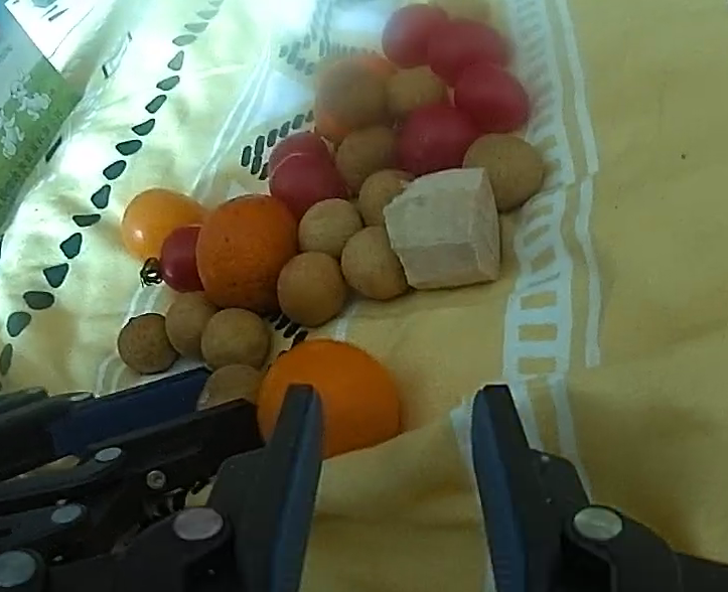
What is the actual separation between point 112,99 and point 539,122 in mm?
294

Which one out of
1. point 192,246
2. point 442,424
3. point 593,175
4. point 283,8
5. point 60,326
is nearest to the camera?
point 442,424

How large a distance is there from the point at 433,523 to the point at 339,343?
52 millimetres

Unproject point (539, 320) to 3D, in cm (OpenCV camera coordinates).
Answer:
(4.4, 0.7, 15.3)

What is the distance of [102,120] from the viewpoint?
355mm

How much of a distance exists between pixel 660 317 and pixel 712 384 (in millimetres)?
22

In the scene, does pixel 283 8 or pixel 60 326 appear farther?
pixel 283 8

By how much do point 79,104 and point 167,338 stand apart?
28.9 centimetres

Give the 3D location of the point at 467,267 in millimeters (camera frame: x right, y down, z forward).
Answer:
(28, -8, 167)

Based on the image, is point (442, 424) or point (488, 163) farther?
point (488, 163)

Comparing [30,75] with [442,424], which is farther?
[30,75]

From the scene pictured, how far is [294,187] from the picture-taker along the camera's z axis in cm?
21.6

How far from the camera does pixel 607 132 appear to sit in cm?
17.2

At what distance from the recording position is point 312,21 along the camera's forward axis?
0.996ft

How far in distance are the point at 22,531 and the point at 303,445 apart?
0.064m

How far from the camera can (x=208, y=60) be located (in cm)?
34.2

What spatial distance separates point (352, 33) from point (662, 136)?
0.168 m

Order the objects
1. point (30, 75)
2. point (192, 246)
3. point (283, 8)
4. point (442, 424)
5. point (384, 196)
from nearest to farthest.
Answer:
point (442, 424) < point (384, 196) < point (192, 246) < point (283, 8) < point (30, 75)

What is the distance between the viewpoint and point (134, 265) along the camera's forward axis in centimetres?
25.9

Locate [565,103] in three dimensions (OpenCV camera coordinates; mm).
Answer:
(66, -63, 189)

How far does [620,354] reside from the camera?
135 mm

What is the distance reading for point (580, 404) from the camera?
0.435ft

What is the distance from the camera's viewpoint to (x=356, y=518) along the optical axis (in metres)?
0.144
